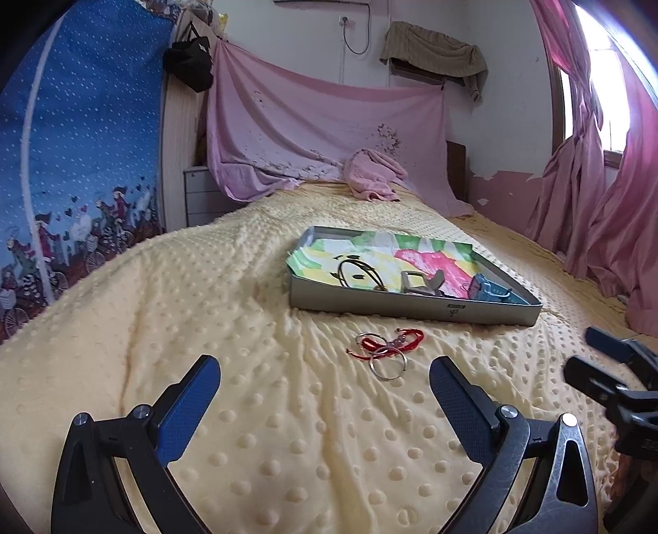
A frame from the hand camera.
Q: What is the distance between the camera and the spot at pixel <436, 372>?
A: 102 mm
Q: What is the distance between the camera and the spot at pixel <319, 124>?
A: 1416 mm
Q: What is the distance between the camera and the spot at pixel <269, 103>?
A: 1321 mm
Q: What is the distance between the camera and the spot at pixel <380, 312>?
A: 260 mm
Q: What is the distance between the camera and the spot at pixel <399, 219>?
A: 810 mm
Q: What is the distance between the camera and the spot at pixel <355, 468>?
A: 121 mm
